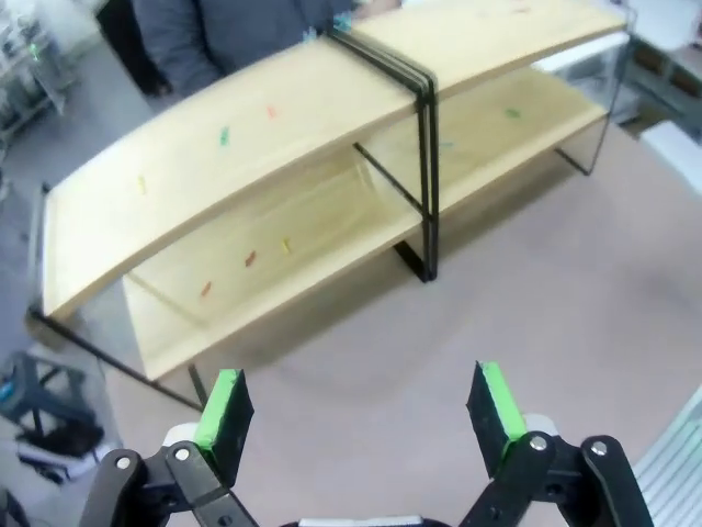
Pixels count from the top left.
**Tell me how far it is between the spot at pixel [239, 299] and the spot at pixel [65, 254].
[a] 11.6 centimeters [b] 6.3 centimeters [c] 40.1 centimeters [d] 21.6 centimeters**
[d] 21.6 centimeters

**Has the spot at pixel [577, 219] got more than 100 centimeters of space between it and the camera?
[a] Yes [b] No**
[b] No

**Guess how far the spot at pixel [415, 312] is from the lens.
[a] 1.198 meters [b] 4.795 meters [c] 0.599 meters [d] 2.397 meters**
[c] 0.599 meters

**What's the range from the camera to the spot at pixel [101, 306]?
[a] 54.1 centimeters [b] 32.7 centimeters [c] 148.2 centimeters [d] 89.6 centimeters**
[c] 148.2 centimeters

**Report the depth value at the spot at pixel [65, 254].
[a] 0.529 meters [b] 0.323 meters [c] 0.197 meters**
[b] 0.323 meters

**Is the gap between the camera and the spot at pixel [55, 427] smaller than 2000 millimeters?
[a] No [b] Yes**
[b] Yes

